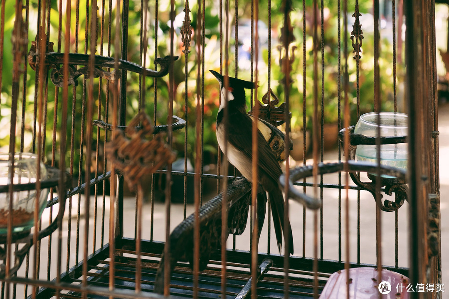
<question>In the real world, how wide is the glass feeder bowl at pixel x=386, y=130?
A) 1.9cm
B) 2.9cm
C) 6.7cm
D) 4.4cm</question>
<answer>C</answer>
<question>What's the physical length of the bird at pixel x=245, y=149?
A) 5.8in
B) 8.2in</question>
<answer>B</answer>
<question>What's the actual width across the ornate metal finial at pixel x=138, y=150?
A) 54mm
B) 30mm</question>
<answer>A</answer>
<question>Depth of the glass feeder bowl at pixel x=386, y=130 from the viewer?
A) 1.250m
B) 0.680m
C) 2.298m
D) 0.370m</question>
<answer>B</answer>
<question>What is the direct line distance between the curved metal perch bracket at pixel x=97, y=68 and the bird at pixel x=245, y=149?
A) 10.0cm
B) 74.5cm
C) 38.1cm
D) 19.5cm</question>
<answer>D</answer>
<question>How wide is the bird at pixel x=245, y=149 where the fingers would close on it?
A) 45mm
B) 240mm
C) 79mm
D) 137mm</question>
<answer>A</answer>
